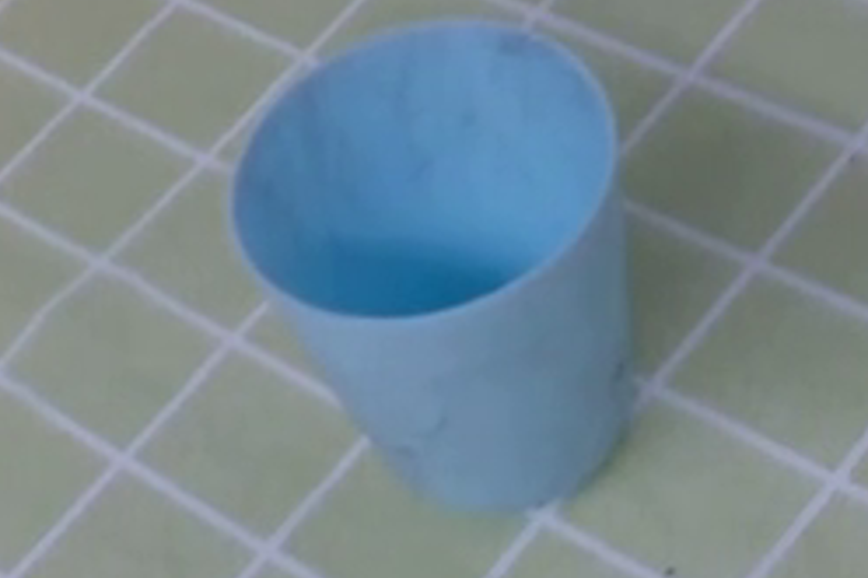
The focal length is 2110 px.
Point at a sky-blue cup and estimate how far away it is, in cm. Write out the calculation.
Position in the image: (428, 187)
Edge pixels: (411, 29), (452, 507)
Span in pixels = √((452 − 411)² + (507 − 29)²) = 480 px
Real span ≈ 11.1 cm
Depth = focal length × real span / span in pixels = 2110 × 11.1 / 480 = 48.8 cm
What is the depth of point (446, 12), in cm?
58.8
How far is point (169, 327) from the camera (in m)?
0.554
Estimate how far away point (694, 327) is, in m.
0.508
